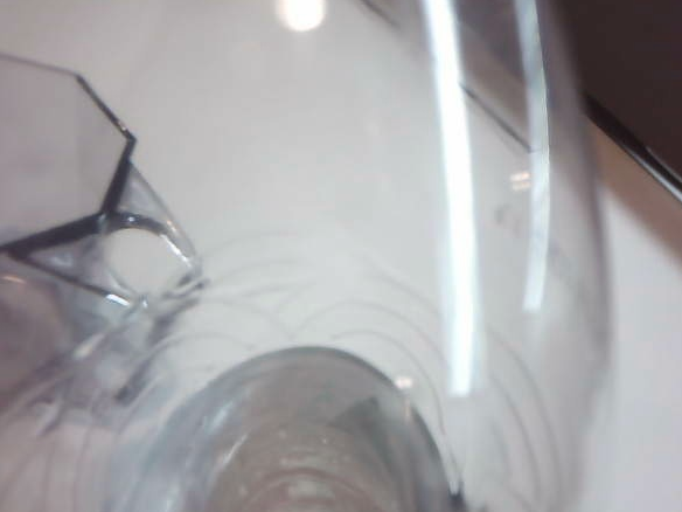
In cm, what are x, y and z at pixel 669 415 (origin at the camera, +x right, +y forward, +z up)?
(21.6, 34.2, -10.5)

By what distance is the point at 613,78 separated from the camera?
0.544 metres

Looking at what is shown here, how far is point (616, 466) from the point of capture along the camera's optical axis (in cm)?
29.6

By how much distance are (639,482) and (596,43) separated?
0.436 meters

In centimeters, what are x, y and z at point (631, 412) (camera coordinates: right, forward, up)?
(18.2, 32.9, -9.8)

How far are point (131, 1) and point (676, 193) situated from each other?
0.554m

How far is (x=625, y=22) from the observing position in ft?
1.694

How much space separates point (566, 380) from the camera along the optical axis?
489 millimetres

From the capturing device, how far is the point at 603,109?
0.569 metres

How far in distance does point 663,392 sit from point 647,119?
12.20 inches

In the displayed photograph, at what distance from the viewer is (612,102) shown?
553mm

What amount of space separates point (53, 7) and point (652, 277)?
49.0cm

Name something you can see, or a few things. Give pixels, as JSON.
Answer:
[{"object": "clear bottle", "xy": [366, 329]}]

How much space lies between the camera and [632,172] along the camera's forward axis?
0.552 m

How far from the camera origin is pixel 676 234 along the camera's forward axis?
1.665ft
